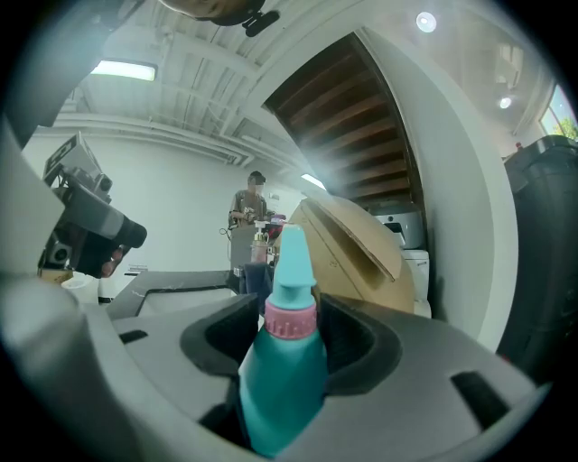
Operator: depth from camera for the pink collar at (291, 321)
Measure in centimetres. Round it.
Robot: 6 cm
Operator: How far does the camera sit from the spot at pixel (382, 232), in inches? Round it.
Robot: 16 in
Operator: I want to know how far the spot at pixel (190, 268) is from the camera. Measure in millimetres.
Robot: 1905 mm
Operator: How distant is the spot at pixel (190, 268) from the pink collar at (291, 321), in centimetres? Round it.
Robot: 253 cm
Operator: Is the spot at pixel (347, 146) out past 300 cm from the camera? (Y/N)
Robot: N
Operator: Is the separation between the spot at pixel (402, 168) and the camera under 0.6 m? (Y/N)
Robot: N
